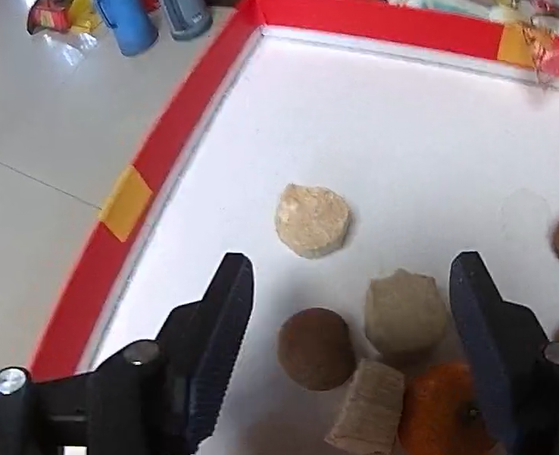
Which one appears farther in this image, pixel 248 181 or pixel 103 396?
pixel 248 181

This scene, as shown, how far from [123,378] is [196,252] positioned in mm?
102

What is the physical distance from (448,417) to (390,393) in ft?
0.055

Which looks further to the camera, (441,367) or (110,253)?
(110,253)

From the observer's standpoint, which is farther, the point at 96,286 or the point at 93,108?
the point at 93,108

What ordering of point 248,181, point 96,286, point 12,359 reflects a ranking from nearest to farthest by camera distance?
point 96,286 → point 248,181 → point 12,359

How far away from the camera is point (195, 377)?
0.083 meters

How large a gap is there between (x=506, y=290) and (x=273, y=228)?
0.089 meters

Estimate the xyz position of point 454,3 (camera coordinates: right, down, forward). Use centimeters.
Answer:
(10.0, -12.9, 23.4)

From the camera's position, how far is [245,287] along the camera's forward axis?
0.386 feet

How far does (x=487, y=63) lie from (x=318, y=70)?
0.082 m

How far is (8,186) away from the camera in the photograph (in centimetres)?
135.7

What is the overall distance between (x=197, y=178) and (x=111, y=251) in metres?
0.050

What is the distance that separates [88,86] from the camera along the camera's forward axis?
1.522m

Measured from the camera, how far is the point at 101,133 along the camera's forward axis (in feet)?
4.522

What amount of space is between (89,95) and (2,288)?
0.728 metres

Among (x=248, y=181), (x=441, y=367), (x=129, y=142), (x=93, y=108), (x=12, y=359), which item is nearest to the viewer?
(x=441, y=367)

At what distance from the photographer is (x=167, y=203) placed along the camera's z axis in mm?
191

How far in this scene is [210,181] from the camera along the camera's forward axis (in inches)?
7.62

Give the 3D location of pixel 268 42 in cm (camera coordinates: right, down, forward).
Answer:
(-0.7, -9.5, 22.9)

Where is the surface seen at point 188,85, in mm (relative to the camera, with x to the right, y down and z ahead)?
(-39, -58, 188)

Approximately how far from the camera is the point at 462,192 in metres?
0.172

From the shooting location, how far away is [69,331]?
0.151 metres
